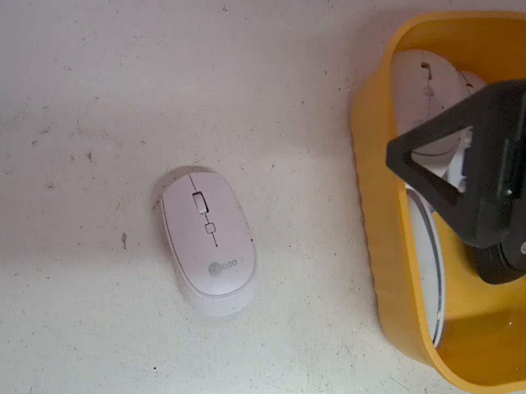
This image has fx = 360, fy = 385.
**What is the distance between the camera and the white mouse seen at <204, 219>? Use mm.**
The camera is 253 mm from the white mouse seen at <204, 219>.

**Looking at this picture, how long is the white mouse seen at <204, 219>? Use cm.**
close to 9.9 cm

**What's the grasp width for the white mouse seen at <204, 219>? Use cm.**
I'd say 5.6 cm.

